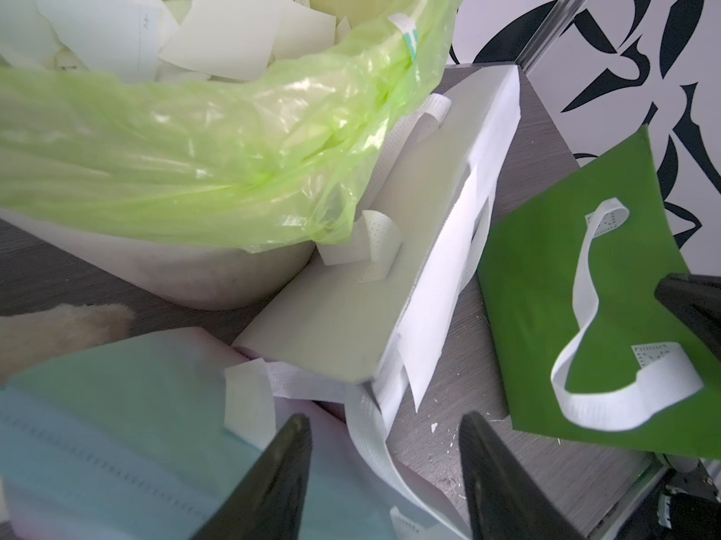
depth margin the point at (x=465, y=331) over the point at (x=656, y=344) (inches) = 7.9
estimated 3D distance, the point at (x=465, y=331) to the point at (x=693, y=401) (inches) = 9.0
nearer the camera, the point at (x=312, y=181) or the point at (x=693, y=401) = point at (x=312, y=181)
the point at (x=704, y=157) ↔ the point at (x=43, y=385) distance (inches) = 32.1
